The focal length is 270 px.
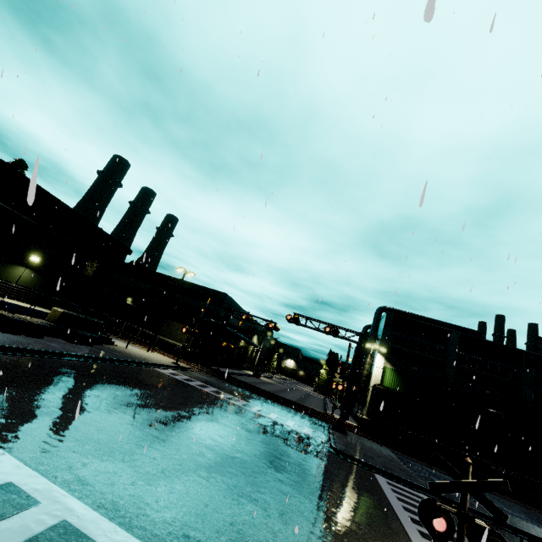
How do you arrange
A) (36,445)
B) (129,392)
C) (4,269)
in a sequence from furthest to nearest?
(4,269), (129,392), (36,445)

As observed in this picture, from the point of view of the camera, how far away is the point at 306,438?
17.7 metres

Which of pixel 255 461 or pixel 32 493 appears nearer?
pixel 32 493

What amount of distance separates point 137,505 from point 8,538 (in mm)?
2217

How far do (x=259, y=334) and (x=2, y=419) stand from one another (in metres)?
62.5

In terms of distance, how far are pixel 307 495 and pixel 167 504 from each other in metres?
5.28

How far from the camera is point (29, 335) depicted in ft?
52.3

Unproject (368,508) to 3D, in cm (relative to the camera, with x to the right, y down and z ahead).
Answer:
(360, 874, 997)

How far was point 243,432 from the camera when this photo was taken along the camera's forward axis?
13750 millimetres

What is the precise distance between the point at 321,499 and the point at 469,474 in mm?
7078

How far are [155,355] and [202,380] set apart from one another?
279 inches

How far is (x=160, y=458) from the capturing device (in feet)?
26.1

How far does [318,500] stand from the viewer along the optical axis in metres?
9.03

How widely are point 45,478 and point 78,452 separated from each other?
138 cm

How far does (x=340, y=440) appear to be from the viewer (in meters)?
19.6

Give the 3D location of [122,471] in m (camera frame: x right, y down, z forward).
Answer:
(-3.65, 4.91, 6.65)

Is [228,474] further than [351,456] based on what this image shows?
No

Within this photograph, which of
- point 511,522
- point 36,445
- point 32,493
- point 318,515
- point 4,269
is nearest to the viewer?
point 32,493

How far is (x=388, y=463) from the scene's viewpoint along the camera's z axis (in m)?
17.8

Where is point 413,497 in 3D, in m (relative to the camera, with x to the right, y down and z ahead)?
(7.05, 11.19, 13.39)

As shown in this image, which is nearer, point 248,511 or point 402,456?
point 248,511

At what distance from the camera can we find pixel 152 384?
16.8 metres

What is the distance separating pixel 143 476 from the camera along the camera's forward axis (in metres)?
6.76
